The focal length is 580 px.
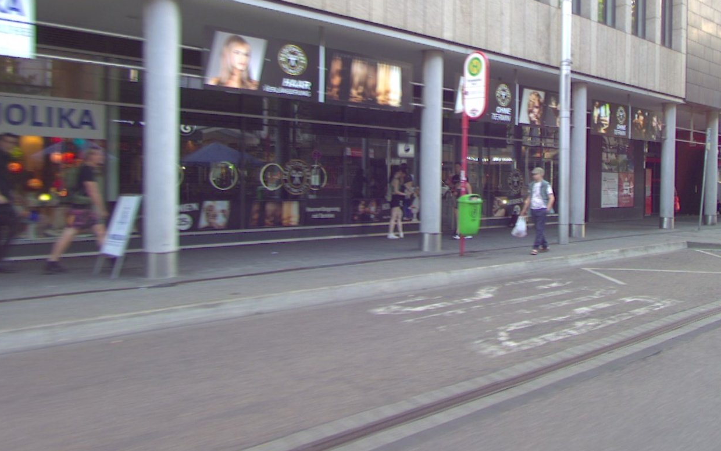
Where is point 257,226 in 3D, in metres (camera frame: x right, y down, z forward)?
(-2.17, 0.00, 12.61)

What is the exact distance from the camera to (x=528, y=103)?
1281cm

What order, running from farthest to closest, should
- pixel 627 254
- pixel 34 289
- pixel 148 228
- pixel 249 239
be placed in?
pixel 249 239, pixel 627 254, pixel 148 228, pixel 34 289

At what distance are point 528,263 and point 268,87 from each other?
5.05 metres

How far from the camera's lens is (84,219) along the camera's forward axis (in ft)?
29.4

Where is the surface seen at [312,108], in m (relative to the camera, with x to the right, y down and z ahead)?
(-1.37, -3.27, 16.82)

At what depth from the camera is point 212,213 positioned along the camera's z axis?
12.0m

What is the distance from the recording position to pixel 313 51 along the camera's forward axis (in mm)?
9569

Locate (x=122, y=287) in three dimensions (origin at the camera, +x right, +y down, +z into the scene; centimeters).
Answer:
(-294, 72, 765)

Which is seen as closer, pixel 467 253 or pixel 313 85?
pixel 313 85

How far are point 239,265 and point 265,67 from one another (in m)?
2.97

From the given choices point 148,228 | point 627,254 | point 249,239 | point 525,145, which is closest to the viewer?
point 148,228

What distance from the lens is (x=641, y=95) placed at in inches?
640

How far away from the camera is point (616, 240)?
12.7 m

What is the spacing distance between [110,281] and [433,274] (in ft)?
14.1

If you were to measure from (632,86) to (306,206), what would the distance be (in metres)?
9.33

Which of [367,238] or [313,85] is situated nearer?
[313,85]

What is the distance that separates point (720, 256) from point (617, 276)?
3.93m

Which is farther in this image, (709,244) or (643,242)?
(709,244)

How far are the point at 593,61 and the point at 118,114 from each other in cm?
1071

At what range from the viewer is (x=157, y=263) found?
8.24 metres

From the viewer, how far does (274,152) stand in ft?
64.0

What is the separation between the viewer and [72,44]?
10415mm
